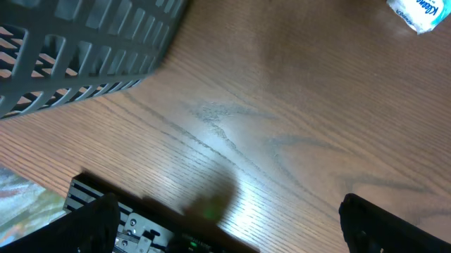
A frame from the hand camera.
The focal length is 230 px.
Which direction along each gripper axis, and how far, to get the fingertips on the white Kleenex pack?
Should be 0.202 m to the right, 0.075 m up and 0.189 m forward.
